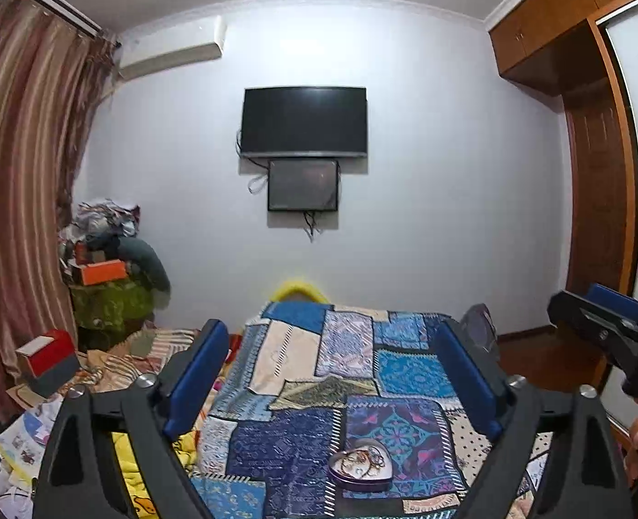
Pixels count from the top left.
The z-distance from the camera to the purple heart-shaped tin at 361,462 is 1 ft.
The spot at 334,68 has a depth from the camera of 5 ft.
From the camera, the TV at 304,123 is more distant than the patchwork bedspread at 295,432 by 3 ft.
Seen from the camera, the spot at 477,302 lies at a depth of 6 ft.
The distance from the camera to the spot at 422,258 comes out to 5 ft.
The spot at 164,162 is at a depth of 5 ft.
